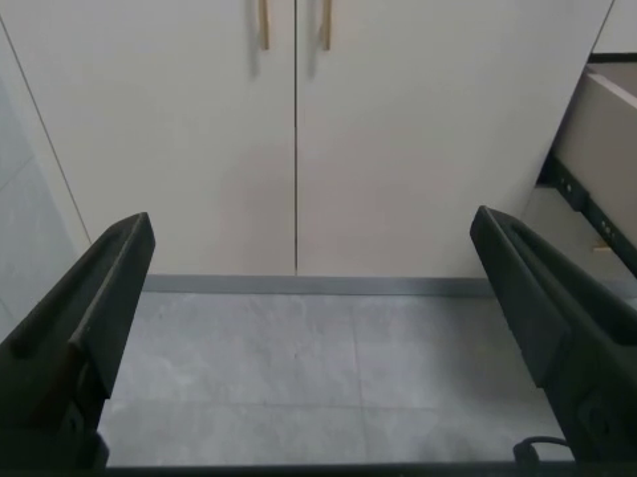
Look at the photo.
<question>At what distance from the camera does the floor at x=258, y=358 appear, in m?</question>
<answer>roughly 0.897 meters</answer>
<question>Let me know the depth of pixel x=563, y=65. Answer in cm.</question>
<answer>roughly 65.2 centimeters</answer>
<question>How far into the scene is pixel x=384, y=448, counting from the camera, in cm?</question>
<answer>roughly 76.4 centimeters</answer>
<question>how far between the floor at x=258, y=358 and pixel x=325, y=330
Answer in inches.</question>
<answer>roughly 6.4 inches</answer>
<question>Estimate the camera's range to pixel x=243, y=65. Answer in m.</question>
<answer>roughly 0.629 meters</answer>
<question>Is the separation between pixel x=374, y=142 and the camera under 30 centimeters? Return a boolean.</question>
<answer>false</answer>
